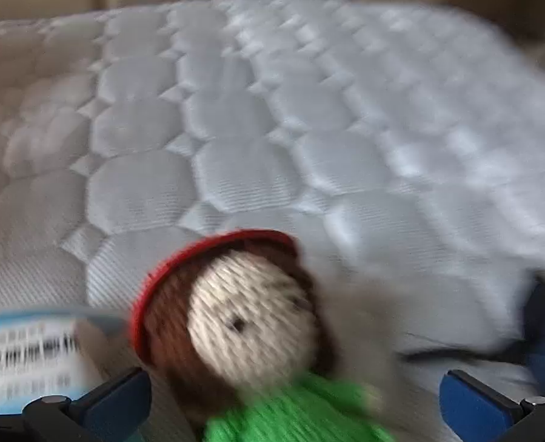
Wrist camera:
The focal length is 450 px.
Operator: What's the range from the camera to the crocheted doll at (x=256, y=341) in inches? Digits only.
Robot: 6
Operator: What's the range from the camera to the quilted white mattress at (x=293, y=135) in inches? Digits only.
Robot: 13
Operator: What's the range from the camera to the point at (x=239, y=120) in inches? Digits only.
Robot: 13
